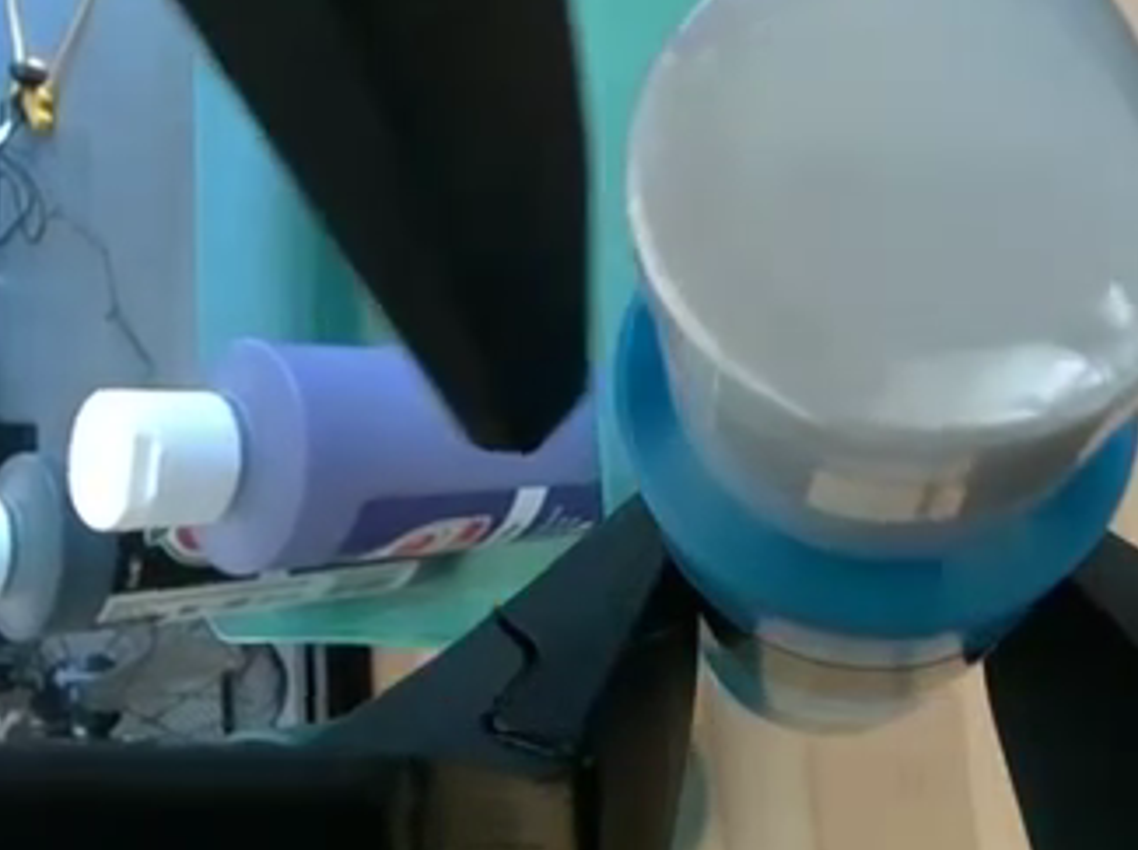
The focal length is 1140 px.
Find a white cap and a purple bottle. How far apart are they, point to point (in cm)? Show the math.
White cap: pixel (152, 463), depth ≈ 21.4 cm
Purple bottle: pixel (309, 459), depth ≈ 22.6 cm
Difference in the image plane ≈ 2.6 cm
Depth difference = 22.6 − 21.4 = 1.2 cm
Distance = √(difference in the image plane² + depth difference²) = √(2.6² + 1.2²) = 2.9 cm
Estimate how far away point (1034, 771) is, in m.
0.088
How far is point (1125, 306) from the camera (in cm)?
4.7
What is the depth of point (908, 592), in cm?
6.2
